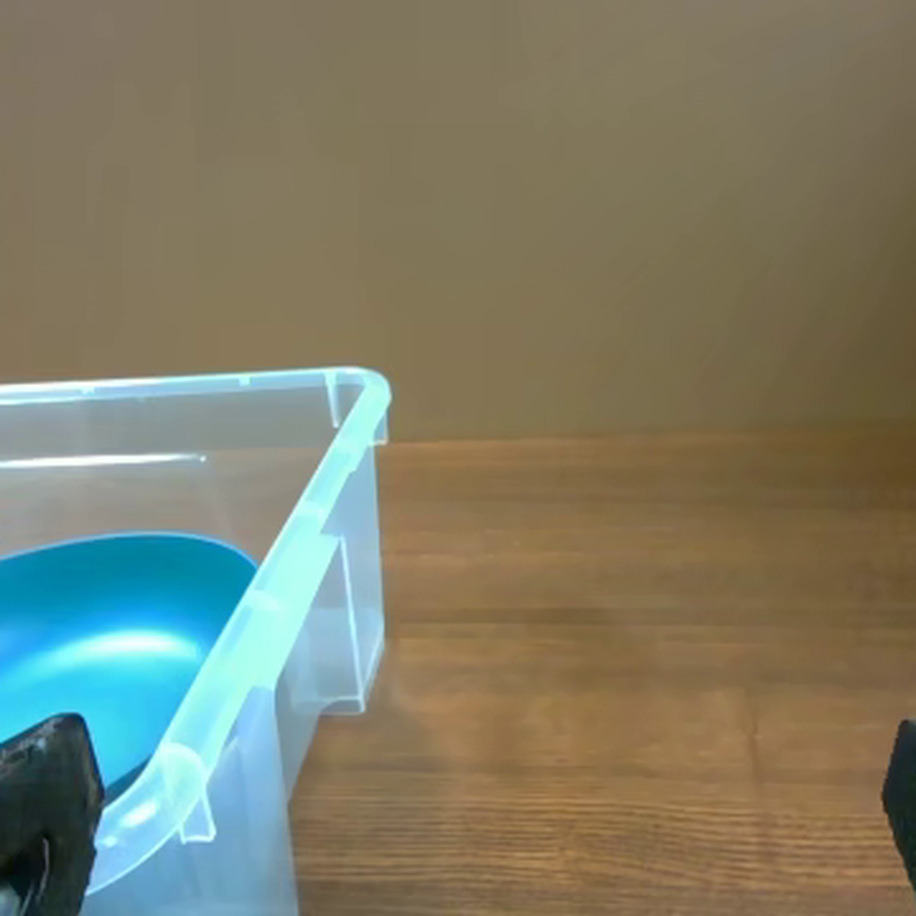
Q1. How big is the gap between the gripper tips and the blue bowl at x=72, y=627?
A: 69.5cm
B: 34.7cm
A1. B

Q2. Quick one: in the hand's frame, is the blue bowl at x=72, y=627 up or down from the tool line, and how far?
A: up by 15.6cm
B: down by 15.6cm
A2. B

